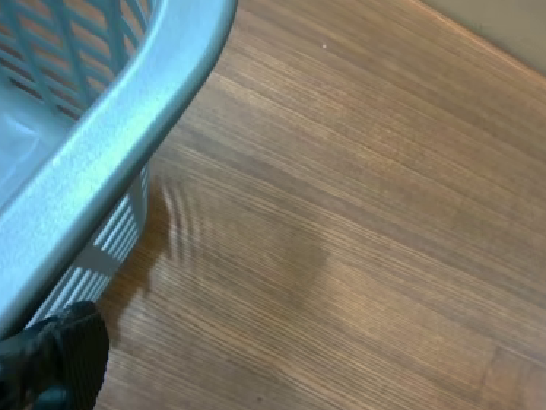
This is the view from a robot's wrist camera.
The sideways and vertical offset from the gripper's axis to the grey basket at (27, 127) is 24 cm to the left and 6 cm down.
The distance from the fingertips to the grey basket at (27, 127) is 35 cm.
